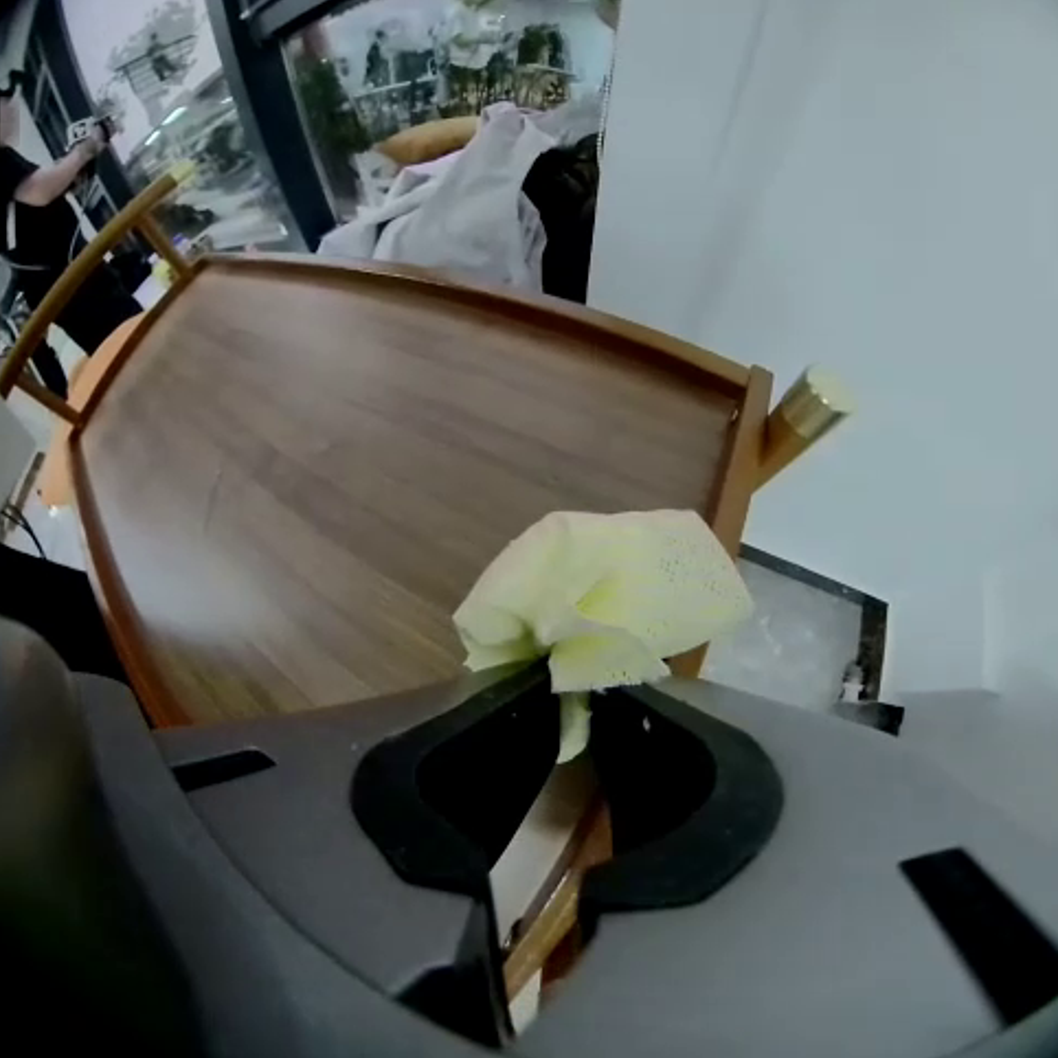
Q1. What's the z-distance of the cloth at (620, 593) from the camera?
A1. About 10.1 cm

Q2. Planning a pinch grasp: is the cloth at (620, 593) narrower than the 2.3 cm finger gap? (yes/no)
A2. No

